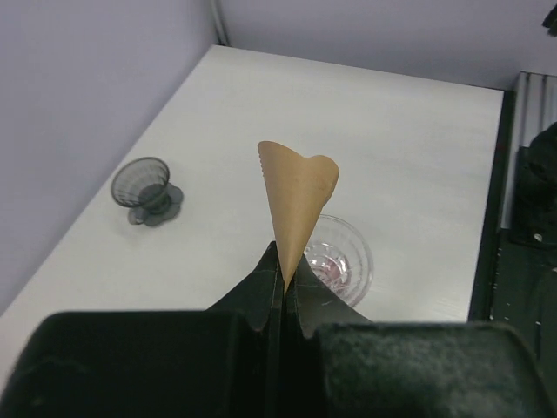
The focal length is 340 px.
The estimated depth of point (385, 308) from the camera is 50.3 cm.
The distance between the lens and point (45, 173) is 58.8 cm.
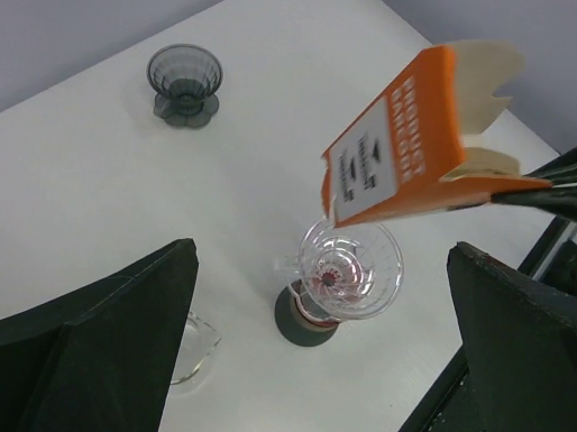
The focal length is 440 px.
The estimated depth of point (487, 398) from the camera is 11.1 cm.
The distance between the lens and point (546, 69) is 77.3 cm.
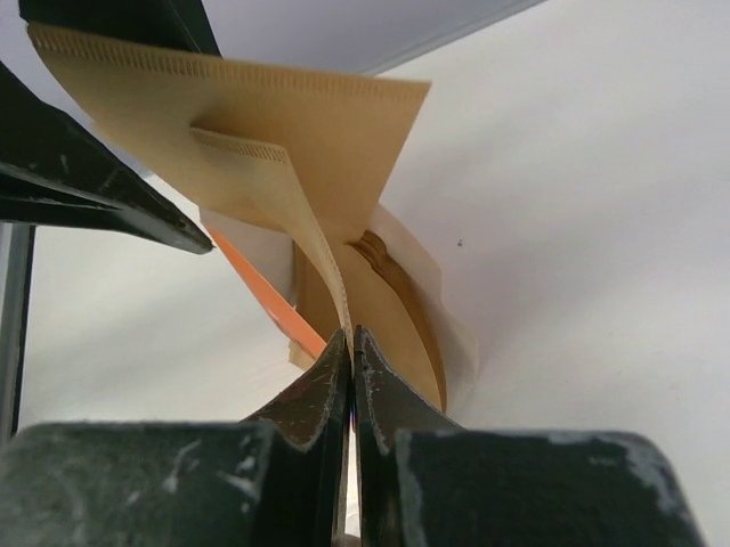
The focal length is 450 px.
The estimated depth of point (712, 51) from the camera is 31.6 cm.
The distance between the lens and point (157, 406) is 33.0 cm.
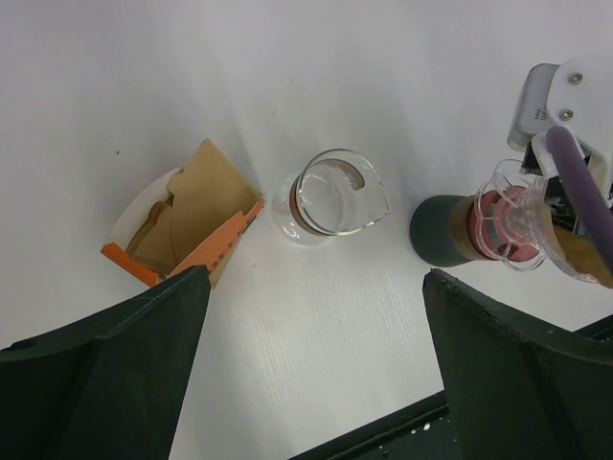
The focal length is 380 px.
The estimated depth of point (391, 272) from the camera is 45.7 cm.
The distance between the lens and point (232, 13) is 43.2 cm.
